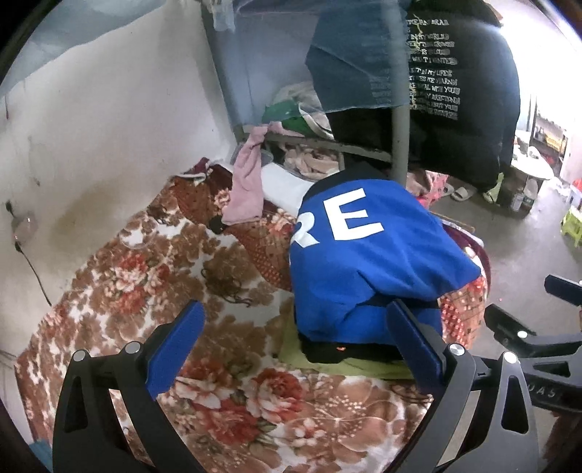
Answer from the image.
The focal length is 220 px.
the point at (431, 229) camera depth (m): 0.31
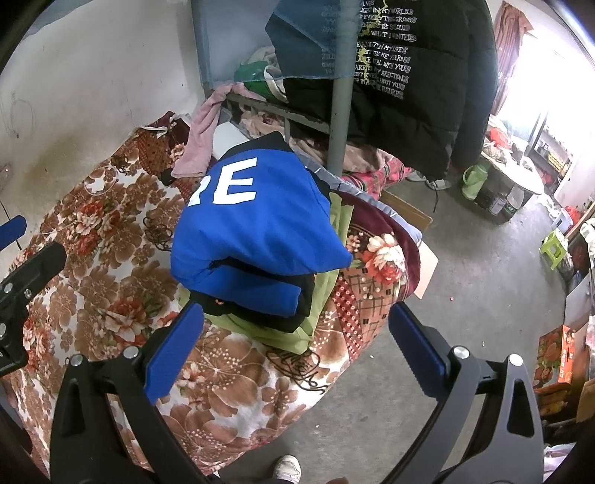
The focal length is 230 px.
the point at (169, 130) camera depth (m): 0.91
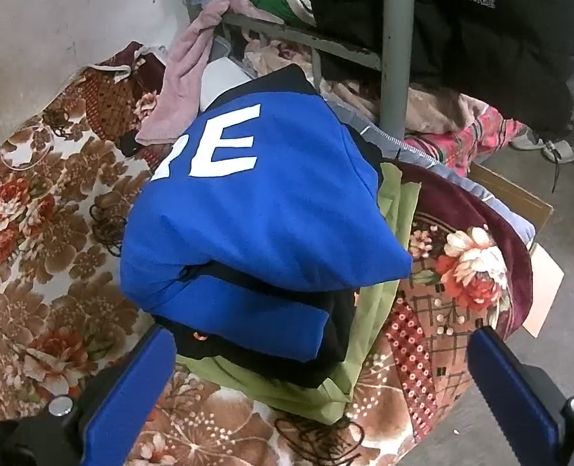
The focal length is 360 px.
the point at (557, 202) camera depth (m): 1.30
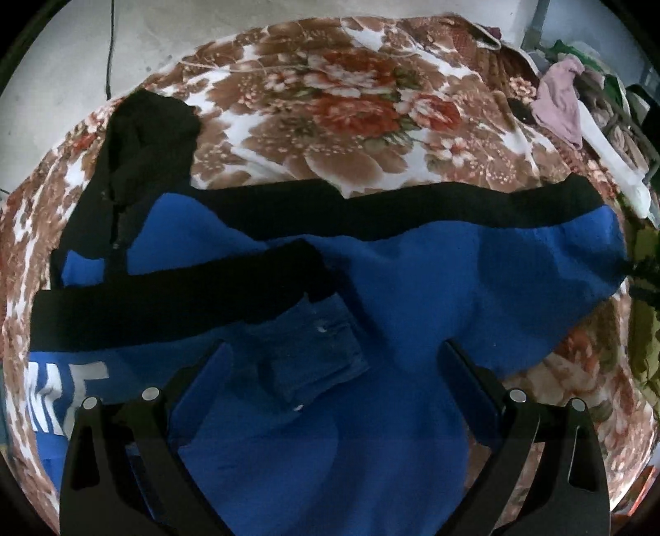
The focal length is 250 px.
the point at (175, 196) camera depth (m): 0.21
